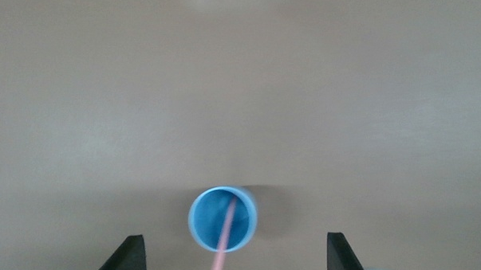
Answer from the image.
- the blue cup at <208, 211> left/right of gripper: left
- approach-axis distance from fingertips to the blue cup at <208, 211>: 10.7 inches
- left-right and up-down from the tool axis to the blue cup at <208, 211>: left: 2.2 inches, down: 3.7 inches
